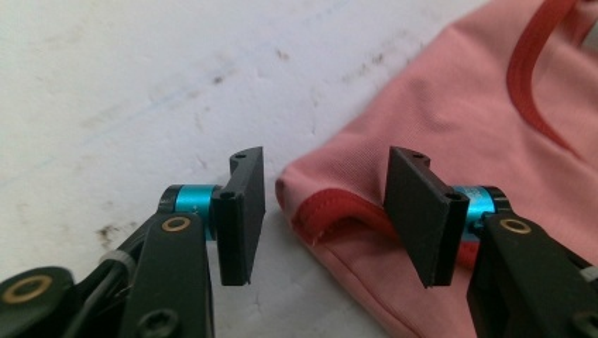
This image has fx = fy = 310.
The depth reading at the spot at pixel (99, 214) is 10.9cm.
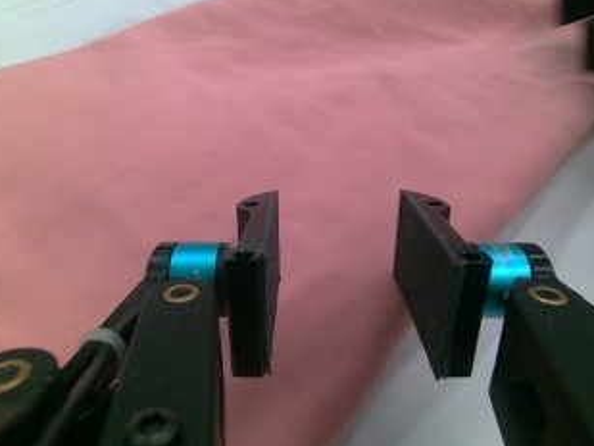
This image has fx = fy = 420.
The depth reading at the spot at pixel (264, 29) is 19.9cm.
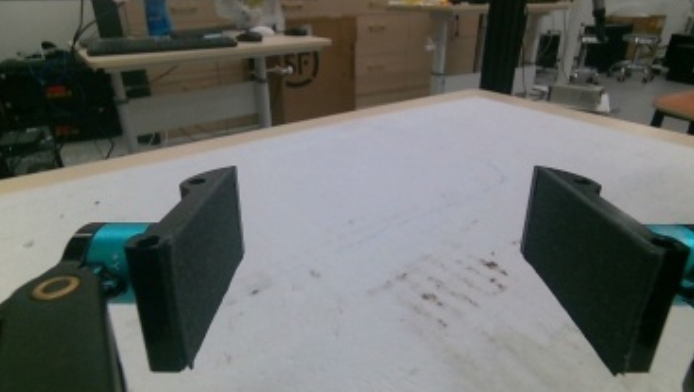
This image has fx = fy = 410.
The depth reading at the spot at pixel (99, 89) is 221.0cm.
